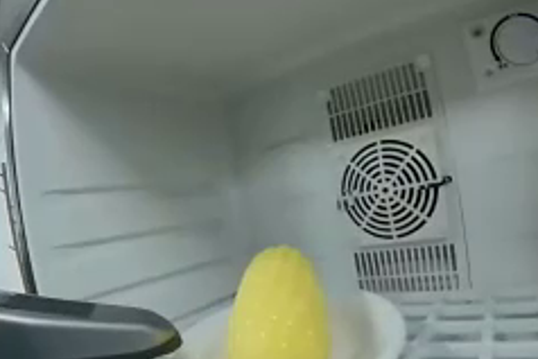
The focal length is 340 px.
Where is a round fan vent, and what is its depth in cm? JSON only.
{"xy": [394, 184], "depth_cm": 27.1}
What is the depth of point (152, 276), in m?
0.28
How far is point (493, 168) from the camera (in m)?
0.23
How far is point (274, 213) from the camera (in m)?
0.34
